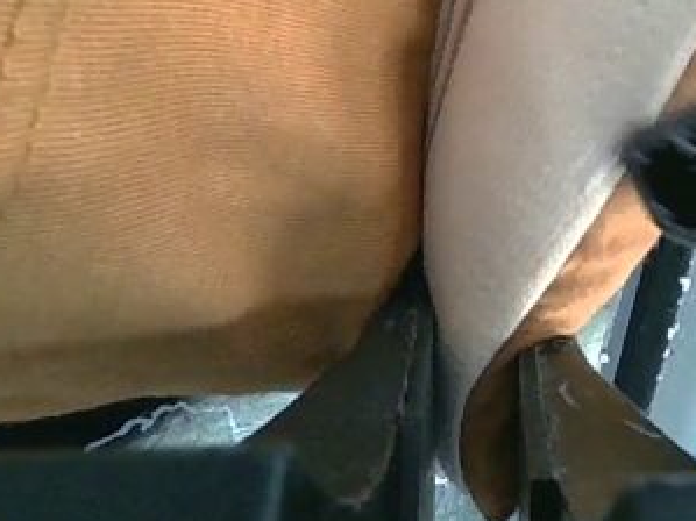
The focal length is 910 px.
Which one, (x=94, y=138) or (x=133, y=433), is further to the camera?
(x=133, y=433)

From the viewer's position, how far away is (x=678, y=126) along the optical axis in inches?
3.76

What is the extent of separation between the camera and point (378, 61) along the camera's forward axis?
0.381 feet

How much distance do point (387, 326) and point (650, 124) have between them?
4.3 cm

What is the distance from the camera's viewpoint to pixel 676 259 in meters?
0.261

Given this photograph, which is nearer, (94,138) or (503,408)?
(94,138)

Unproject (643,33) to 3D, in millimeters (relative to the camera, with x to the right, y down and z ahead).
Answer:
(33, -26, 98)

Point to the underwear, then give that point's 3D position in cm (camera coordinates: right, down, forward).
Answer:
(96, 38), at (-2.4, -2.2, 9.2)

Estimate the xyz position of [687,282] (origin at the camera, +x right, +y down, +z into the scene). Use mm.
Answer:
(102, 7, 262)

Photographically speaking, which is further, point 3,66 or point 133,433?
point 133,433

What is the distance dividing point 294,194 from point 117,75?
28 mm

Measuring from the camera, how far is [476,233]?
115mm

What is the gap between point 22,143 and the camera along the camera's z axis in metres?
0.090

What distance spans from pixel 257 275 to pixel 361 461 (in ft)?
0.137

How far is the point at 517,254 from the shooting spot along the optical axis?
0.110m

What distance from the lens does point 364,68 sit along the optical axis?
115 mm

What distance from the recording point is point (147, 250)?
0.339ft

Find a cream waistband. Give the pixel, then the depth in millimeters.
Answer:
[564, 63], 104 millimeters
